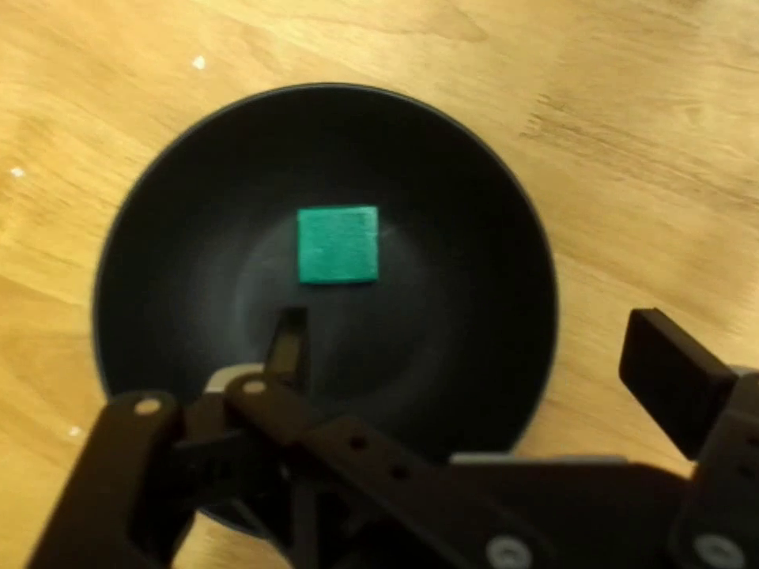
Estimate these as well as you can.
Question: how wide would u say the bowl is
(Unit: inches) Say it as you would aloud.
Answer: Seven inches

